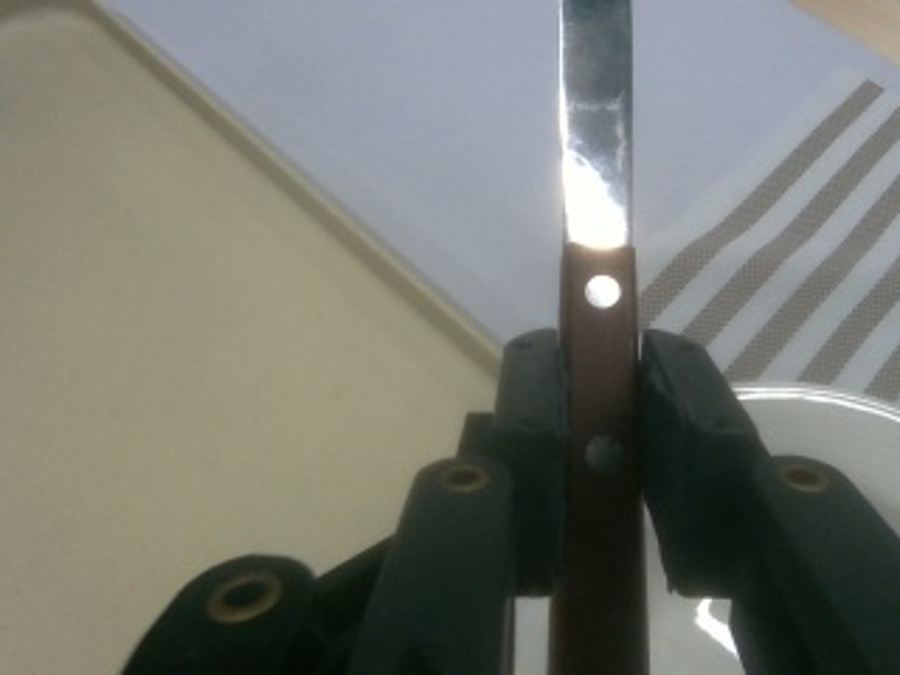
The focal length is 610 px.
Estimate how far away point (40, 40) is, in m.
0.299
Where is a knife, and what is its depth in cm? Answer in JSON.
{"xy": [597, 608], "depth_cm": 7.9}
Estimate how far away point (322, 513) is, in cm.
20.4
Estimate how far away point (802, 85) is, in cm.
32.4
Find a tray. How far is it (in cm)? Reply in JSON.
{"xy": [215, 372], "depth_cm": 22.5}
